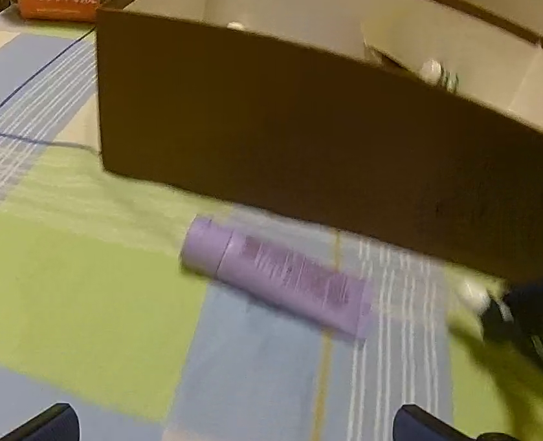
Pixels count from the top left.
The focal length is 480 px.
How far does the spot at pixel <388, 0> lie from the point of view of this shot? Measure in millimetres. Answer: 424 mm
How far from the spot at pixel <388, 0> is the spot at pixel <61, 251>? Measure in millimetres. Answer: 368 mm
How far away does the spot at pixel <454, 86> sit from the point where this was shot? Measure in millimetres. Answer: 446 mm
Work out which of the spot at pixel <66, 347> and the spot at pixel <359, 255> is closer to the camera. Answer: The spot at pixel <66, 347>
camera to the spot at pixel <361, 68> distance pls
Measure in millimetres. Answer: 235 mm
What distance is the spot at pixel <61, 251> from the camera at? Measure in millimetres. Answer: 258 mm
